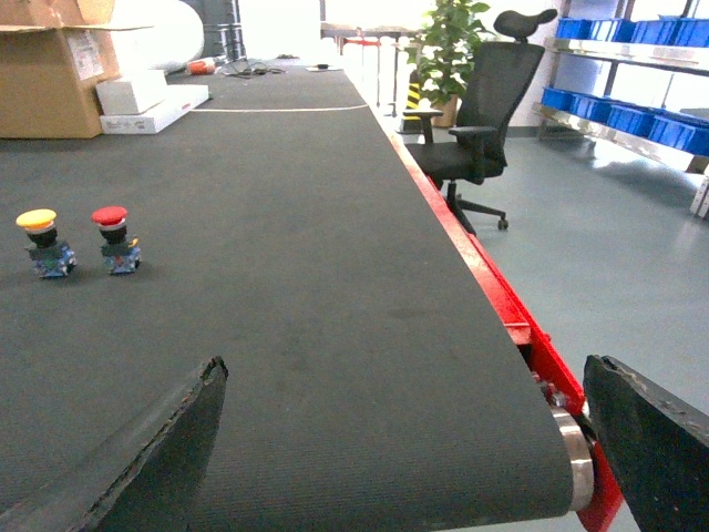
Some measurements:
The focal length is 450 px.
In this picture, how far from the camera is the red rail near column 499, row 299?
52.6 centimetres
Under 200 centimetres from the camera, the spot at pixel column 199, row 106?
Yes
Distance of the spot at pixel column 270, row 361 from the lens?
42.4 centimetres
